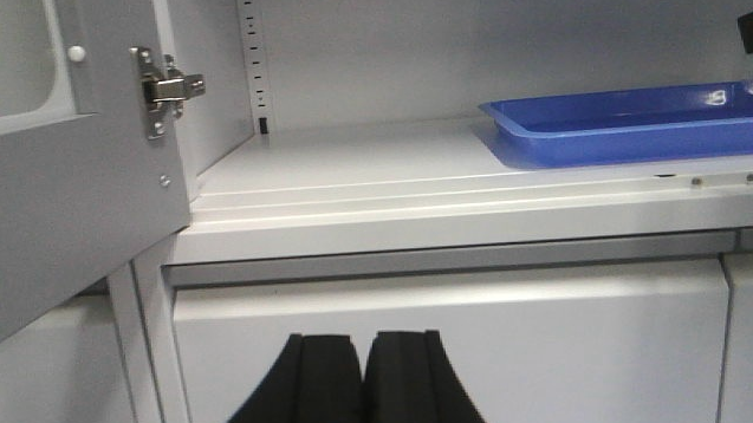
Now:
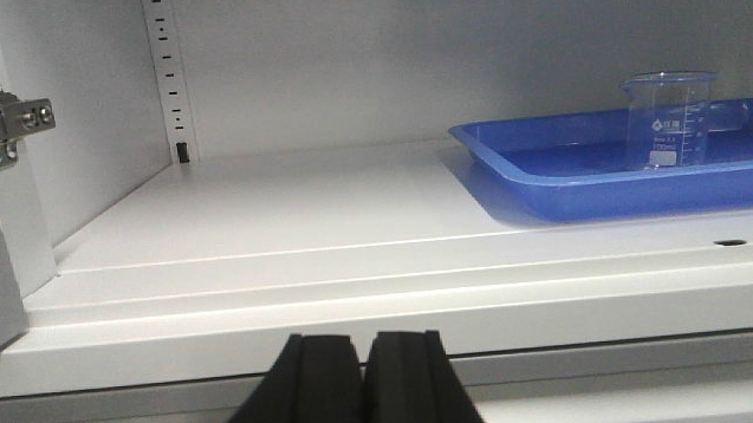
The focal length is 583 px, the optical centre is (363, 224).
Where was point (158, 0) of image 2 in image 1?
[249, 2]
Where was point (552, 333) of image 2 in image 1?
[533, 230]
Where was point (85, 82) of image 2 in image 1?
[203, 66]
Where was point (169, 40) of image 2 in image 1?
[256, 35]
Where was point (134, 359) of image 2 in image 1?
[261, 239]
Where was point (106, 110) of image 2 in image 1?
[215, 88]
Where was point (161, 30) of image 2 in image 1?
[250, 26]
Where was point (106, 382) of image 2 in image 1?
[243, 254]
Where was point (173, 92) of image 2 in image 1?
[257, 77]
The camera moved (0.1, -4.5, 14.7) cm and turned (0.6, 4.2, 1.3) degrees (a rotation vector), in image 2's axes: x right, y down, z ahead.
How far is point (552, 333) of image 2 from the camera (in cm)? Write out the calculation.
Match in image 1: (533, 230)
Lens distortion: small
With the camera's turn undone = (533, 230) rotated by (-0.6, -4.2, -1.3) degrees = (488, 233)
Shift in y = 233 − 333 = -100 px
Pixels from centre = 233 − 224 = 9 px
Depth = (focal length × move down − pixels from centre × move ahead) ÷ shift = (583 × (-4.5) − 9 × 14.7) ÷ (-100) = (-2623.5 − 132.3) ÷ (-100) = -2755.8 ÷ (-100) = 27.6 cm
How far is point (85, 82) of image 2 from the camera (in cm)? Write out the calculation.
Match in image 1: (203, 66)
Lens distortion: small
With the camera's turn undone = (203, 66) rotated by (-0.6, -4.2, -1.3) degrees = (153, 73)
Shift in x = 153 − 85 = 68 px
Pixels from centre = 153 − 363 = -210 px
Depth = (focal length × move right − pixels from centre × move ahead) ÷ shift = (583 × 0.1 − (-210) × 14.7) ÷ 68 = (58.3 − (-3087)) ÷ 68 = 3145.3 ÷ 68 = 46.3 cm
